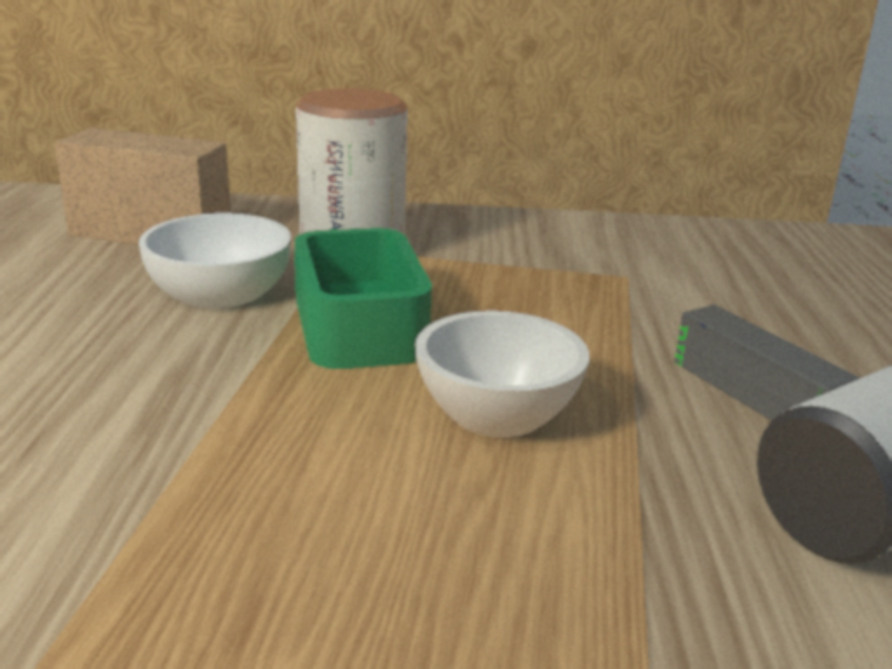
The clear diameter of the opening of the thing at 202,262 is 3.4in.
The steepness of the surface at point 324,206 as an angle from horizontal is 90°.
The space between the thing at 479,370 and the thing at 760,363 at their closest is 3.1in.
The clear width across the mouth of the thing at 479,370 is 3.0in.
